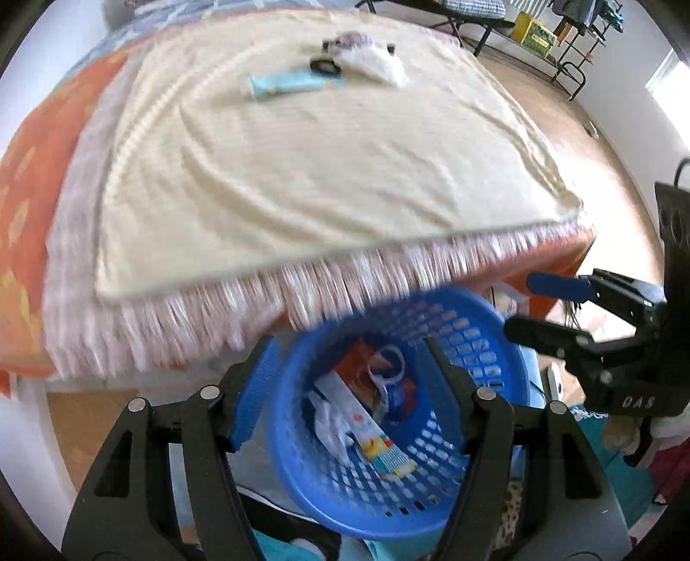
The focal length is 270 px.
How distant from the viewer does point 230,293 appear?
0.460 feet

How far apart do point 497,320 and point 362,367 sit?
24.2 cm

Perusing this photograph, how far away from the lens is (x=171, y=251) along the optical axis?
0.455 feet

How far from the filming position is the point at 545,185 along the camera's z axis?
0.24 m

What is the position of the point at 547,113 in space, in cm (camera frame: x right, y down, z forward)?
(124.4, -98.2, 105.8)

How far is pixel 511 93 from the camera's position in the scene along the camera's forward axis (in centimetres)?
99.8

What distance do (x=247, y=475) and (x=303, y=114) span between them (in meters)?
0.51

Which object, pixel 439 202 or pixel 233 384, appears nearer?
pixel 233 384

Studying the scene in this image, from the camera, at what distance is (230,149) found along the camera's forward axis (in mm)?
168

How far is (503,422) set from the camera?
5.7 cm

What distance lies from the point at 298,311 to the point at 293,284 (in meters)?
0.02

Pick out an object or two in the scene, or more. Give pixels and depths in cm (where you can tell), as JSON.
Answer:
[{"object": "light-blue wrapper", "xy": [288, 84], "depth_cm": 19.1}, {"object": "blue perforated basket", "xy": [487, 358], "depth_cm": 25.2}, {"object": "crumpled white bag", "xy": [374, 61], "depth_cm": 20.5}, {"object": "black ring-shaped lid", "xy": [323, 66]}, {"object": "cream striped cloth", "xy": [302, 172], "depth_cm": 17.2}]

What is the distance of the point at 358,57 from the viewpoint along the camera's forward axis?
0.667ft

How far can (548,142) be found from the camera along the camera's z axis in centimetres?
29.4

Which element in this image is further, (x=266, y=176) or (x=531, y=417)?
(x=266, y=176)

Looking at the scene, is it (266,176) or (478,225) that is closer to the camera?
(266,176)

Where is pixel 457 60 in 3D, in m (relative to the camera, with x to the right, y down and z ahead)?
(0.193, -0.367, 0.320)

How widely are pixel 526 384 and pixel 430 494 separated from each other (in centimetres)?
15.4
